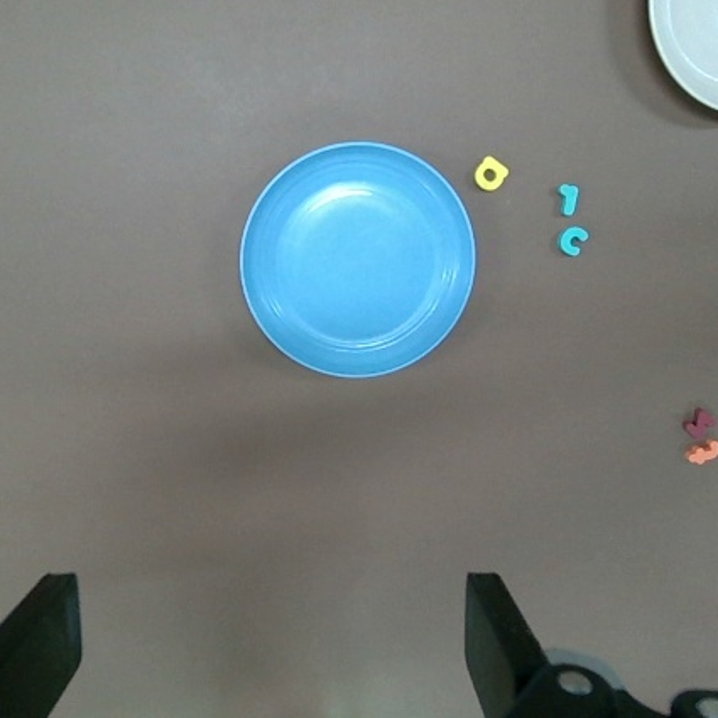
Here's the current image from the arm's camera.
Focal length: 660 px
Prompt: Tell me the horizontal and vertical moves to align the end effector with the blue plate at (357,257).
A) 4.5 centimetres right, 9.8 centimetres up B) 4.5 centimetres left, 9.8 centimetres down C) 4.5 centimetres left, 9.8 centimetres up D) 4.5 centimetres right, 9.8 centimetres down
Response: A)

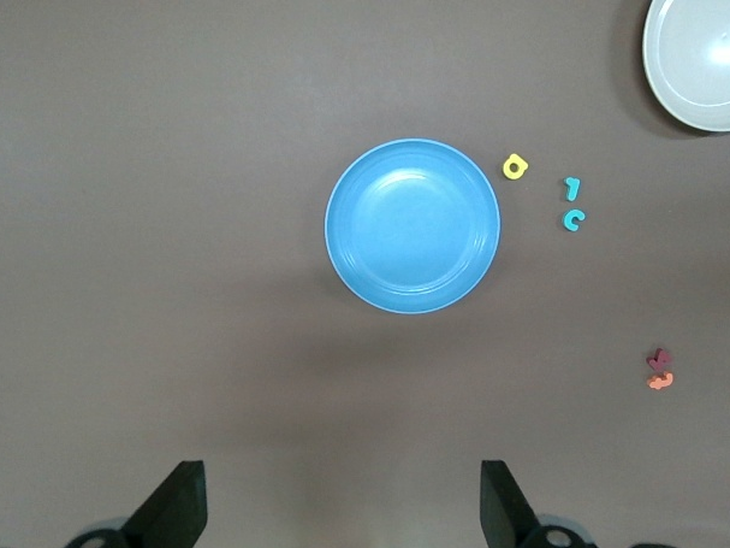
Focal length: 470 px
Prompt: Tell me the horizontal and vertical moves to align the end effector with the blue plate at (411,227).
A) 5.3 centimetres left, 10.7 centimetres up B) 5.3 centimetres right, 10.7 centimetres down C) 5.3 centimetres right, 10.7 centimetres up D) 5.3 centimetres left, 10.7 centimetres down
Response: C)

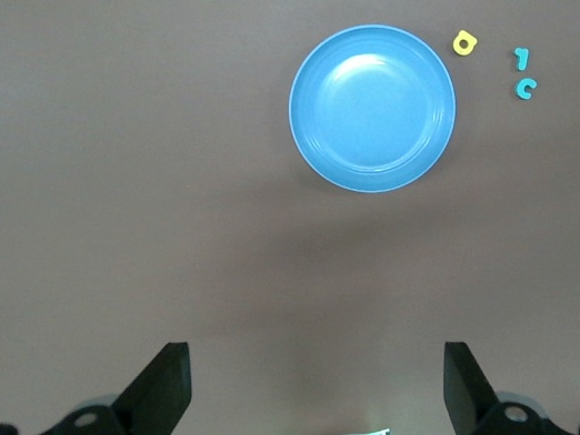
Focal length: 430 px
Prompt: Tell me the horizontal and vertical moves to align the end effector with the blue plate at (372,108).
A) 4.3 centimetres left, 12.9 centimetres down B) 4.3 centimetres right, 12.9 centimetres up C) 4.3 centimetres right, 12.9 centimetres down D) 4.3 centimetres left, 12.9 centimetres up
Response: B)

